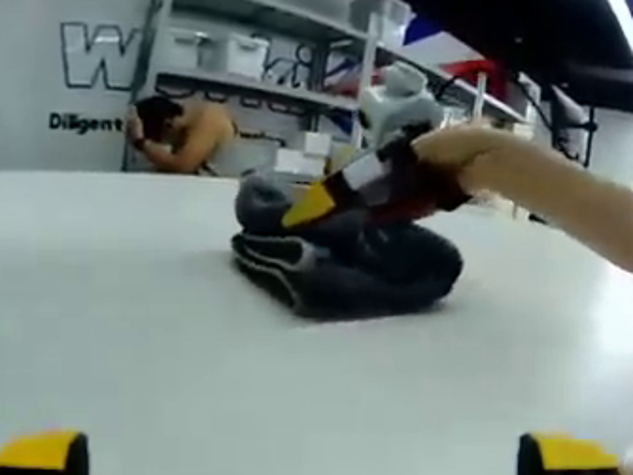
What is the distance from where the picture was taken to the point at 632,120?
15.014ft

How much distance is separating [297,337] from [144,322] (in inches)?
4.08

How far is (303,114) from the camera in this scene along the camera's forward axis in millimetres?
3018

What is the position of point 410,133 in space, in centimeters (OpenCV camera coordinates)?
(9.1, -10.1, 37.1)

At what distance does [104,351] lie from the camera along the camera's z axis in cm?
19.9

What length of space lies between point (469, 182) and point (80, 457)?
36.7 centimetres

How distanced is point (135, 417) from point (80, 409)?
1.07 inches

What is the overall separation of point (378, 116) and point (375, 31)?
3.118m

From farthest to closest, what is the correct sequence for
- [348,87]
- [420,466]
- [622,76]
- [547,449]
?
[622,76]
[348,87]
[420,466]
[547,449]

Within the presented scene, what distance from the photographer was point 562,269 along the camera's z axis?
2.211 ft

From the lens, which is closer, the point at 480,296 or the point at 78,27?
the point at 480,296

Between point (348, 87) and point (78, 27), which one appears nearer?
point (78, 27)

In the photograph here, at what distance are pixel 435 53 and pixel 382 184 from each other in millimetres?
4492

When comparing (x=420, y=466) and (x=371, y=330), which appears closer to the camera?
(x=420, y=466)

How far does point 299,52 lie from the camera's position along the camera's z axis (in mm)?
3012

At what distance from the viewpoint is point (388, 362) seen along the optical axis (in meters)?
0.245

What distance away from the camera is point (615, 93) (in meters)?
4.584

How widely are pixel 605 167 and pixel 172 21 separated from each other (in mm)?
6096

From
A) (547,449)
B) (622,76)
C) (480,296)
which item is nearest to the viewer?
(547,449)

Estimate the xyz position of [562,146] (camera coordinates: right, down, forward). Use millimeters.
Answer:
(1446, -556, 1999)

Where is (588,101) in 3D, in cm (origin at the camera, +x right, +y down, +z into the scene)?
(425.4, -221.2, 495.3)

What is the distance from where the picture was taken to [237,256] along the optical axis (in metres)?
0.431

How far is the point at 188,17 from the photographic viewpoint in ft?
7.728
